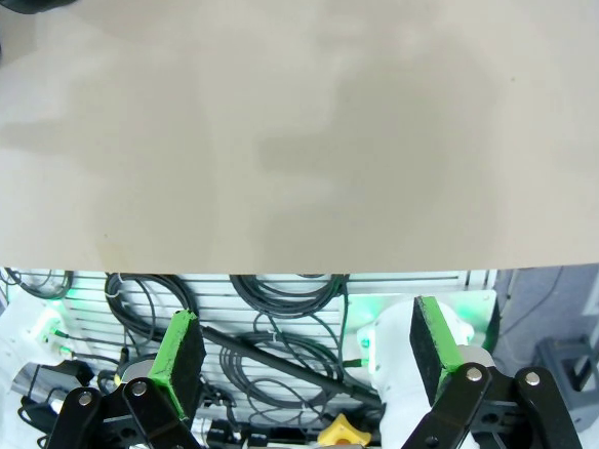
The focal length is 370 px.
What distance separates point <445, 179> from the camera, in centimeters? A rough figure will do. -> 29 cm
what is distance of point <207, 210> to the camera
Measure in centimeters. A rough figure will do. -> 34 cm
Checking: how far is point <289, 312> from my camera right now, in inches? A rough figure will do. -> 22 in
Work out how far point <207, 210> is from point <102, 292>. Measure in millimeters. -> 444 mm
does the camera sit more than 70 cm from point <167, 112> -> no
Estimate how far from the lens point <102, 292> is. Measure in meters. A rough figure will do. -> 0.64 m
